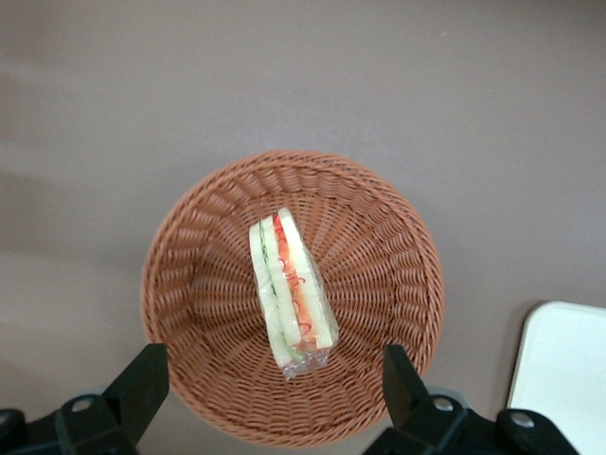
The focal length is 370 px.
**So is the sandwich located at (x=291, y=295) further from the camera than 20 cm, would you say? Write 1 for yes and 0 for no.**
1

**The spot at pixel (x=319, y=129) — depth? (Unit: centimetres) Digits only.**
39.5

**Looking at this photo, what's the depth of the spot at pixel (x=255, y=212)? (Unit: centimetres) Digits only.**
39.1

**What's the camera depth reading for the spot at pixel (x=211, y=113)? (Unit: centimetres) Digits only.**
39.1

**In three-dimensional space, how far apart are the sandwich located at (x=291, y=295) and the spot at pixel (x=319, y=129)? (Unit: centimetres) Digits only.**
18.7

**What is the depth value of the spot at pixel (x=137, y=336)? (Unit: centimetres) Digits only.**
40.7

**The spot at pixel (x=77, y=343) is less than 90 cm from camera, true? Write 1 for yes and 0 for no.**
1

